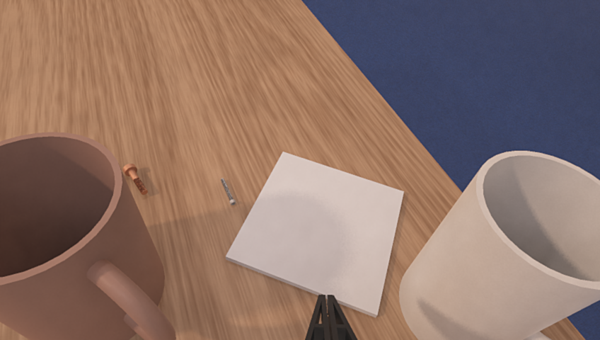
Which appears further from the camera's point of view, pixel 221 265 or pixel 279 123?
pixel 279 123

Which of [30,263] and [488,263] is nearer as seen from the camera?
[488,263]

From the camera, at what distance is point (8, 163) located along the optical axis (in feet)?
0.58

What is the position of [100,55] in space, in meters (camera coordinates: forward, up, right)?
(0.382, 0.119, -0.208)

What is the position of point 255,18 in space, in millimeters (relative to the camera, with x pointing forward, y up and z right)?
(459, 190, -56)

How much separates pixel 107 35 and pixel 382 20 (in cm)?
181.9

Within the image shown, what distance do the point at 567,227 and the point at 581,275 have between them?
24mm

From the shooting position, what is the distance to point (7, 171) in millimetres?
179

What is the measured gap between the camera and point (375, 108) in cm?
36.8

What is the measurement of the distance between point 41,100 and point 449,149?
1.31 m

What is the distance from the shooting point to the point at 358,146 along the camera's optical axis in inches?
13.00

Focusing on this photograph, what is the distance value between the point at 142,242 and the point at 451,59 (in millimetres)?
1879

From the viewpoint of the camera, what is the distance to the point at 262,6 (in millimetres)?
481

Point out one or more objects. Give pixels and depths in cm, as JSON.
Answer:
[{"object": "bolt", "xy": [228, 192], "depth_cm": 28.1}, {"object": "tile", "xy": [321, 232], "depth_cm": 26.4}, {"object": "mug", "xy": [491, 270], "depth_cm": 15.5}]

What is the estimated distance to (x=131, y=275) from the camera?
18.2cm

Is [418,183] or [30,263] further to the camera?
[418,183]

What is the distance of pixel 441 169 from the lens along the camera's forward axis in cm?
32.1

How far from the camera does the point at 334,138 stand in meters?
0.33
